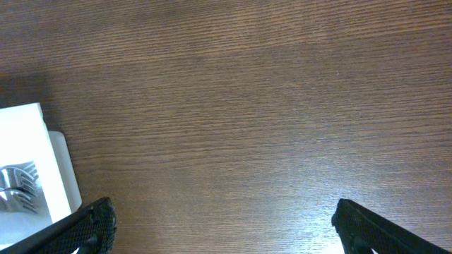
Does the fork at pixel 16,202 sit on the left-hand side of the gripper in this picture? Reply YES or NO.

YES

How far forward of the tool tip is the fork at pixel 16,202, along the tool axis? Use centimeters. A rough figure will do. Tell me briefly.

Still 11 cm.

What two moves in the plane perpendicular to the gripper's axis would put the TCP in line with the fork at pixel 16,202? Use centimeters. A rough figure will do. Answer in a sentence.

It's 21 cm left and 10 cm down in the gripper's frame.

